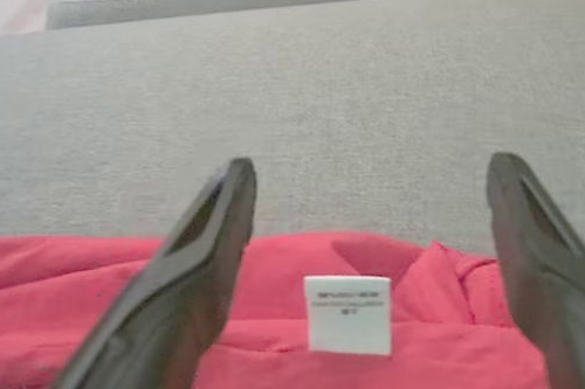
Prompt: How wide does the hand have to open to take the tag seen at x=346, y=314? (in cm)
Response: 2.6 centimetres

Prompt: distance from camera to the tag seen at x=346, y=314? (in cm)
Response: 18.4 centimetres

